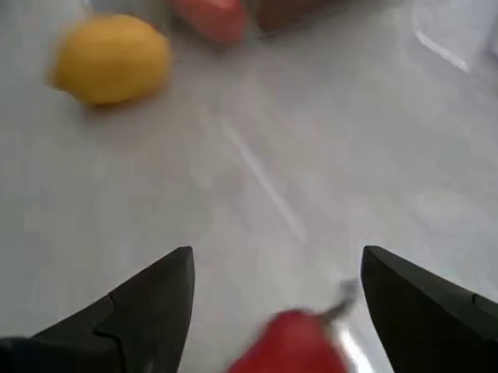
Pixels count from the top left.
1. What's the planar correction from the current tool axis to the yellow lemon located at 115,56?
8.9 centimetres to the left and 6.0 centimetres up
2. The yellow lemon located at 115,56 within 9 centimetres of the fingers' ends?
no
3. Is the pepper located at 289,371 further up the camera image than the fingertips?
no
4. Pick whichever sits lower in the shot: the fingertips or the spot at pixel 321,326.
the spot at pixel 321,326
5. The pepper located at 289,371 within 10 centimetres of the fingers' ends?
yes
